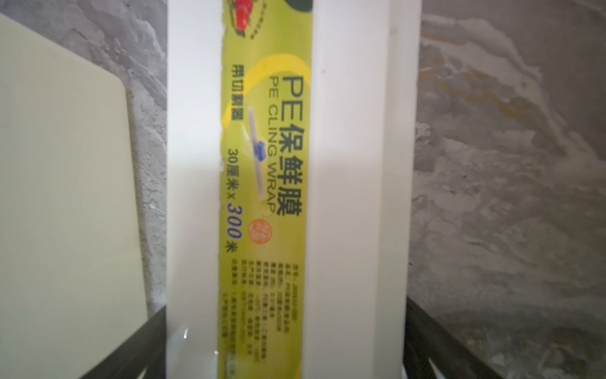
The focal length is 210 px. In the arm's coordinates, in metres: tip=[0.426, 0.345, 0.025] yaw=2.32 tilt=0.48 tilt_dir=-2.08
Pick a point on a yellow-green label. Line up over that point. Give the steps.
Yellow-green label: at (265, 164)
Spot straight below the gripper: (292, 307)
Gap right in the picture ≈ -0.004 m
Gap up in the picture ≈ 0.057 m
Picture right, in the arm's axes = (cos(yaw), sin(yaw)) = (cos(2.32), sin(2.32)) = (-0.681, 0.732)
Picture up, in the arm's axes = (-sin(yaw), cos(yaw)) = (-0.732, -0.681)
Move = gap right × picture right + gap up × picture up = -0.004 × (-0.681, 0.732) + 0.057 × (-0.732, -0.681) = (-0.039, -0.042) m
New position = tip + move = (0.426, 0.345) + (-0.039, -0.042) = (0.387, 0.303) m
Distance to move = √((-0.039)² + (-0.042)²) = 0.057 m
Lined up before moving (within 0.02 m)? 0.057 ≥ 0.02, so no
